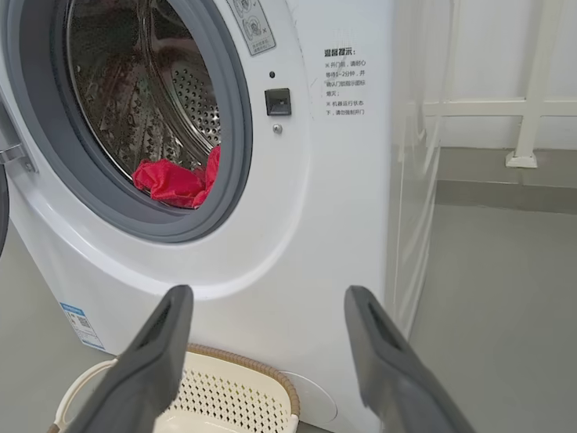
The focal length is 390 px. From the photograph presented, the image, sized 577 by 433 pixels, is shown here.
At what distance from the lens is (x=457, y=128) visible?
1294 mm

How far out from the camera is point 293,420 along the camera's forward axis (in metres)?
0.420

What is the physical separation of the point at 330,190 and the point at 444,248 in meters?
0.729

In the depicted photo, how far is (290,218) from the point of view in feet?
1.278

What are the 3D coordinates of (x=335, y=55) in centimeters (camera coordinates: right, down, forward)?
(3.3, -11.4, 29.8)

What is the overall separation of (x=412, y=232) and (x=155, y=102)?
1.838ft

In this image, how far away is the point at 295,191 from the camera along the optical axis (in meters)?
0.377

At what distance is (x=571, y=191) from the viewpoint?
40.91 inches

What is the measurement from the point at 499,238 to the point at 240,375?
2.543 ft

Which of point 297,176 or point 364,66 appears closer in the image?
point 364,66

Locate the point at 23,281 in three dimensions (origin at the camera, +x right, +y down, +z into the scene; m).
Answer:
(-0.794, 0.191, 1.070)

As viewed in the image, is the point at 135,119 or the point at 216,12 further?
the point at 135,119

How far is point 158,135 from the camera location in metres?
0.773

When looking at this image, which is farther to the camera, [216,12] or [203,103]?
[203,103]

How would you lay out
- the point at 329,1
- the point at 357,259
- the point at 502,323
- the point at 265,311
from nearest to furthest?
1. the point at 329,1
2. the point at 357,259
3. the point at 265,311
4. the point at 502,323

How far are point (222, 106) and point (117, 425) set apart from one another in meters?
0.340

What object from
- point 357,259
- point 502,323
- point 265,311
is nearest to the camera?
point 357,259

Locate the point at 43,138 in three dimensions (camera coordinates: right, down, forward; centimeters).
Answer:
(-33.3, -10.7, 51.2)

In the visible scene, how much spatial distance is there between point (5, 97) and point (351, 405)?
0.615 meters

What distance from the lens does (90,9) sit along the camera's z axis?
22.25 inches

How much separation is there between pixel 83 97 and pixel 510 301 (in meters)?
0.858

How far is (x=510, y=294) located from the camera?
80.2 centimetres

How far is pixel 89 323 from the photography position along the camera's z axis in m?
0.682
